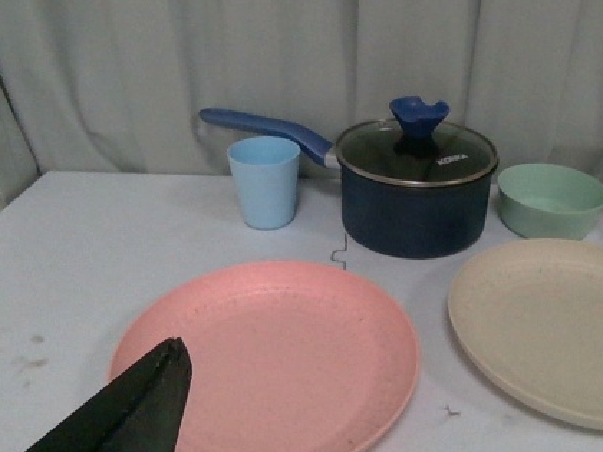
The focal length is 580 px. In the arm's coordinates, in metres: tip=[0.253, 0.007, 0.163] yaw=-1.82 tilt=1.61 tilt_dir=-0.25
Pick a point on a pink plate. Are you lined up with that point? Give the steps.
Pink plate: pixel (274, 366)
Where the gripper would land, going straight down: below the image
Offset right in the image ≈ -0.064 m
Offset up in the image ≈ 0.265 m
Image right, in the arm's axes = (cos(yaw), sin(yaw)) = (cos(-1.82), sin(-1.82)) = (-0.247, -0.969)
Image up, in the arm's axes = (-sin(yaw), cos(yaw)) = (0.969, -0.247)
Move = offset right × image right + offset up × image up = -0.064 × (-0.247, -0.969) + 0.265 × (0.969, -0.247) = (0.273, -0.003) m
Goal = tip + move = (0.253, 0.007) + (0.273, -0.003) = (0.526, 0.004) m
Length of the move = √(0.273² + (-0.003)²) = 0.273 m
Lined up (within 0.02 m)? 0.273 ≥ 0.02, so no
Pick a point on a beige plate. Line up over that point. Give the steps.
Beige plate: pixel (589, 330)
Where the gripper would land, going straight down: below the image
Offset right in the image ≈ 0.197 m
Offset up in the image ≈ 0.307 m
Image right, in the arm's axes = (cos(yaw), sin(yaw)) = (cos(-1.82), sin(-1.82)) = (-0.247, -0.969)
Image up, in the arm's axes = (-sin(yaw), cos(yaw)) = (0.969, -0.247)
Move = offset right × image right + offset up × image up = 0.197 × (-0.247, -0.969) + 0.307 × (0.969, -0.247) = (0.249, -0.267) m
Goal = tip + move = (0.253, 0.007) + (0.249, -0.267) = (0.502, -0.260) m
Length of the move = √(0.249² + (-0.267)²) = 0.365 m
Lined up before the move (within 0.02 m)? 0.365 ≥ 0.02, so no
